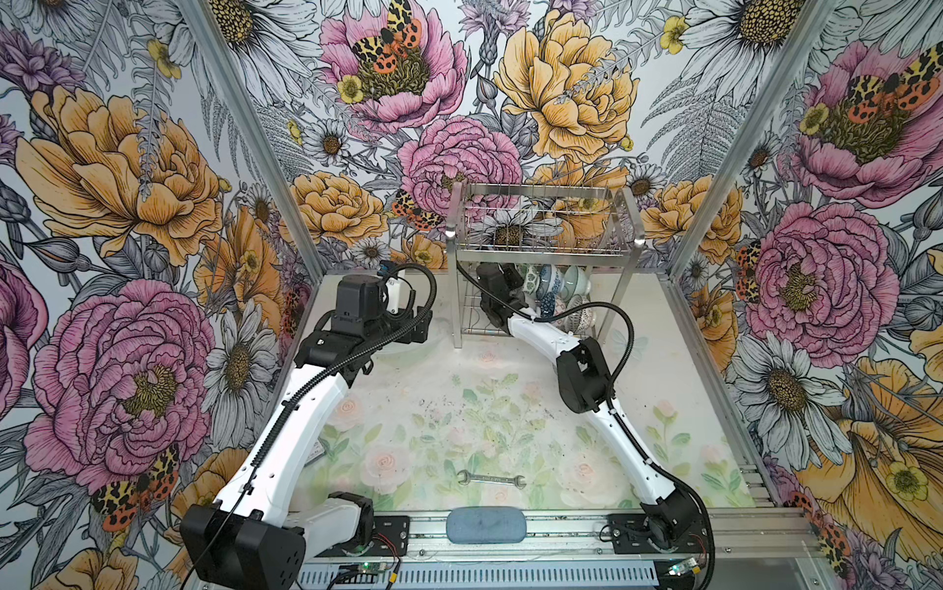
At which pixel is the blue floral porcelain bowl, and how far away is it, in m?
(557, 276), 1.053 m
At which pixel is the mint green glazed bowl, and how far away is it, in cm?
(575, 281), 105.1 cm
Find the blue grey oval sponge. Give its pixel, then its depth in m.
(464, 525), 0.745 m
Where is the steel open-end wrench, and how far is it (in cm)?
(468, 476), 82.3 cm
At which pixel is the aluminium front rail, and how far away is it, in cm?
(740, 534), 78.3 cm
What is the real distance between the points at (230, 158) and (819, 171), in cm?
124.0
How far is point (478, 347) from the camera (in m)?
1.046
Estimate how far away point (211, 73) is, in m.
0.769
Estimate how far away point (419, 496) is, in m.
0.803
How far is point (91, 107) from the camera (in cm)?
53.4
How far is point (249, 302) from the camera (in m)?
0.897
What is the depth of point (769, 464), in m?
0.882
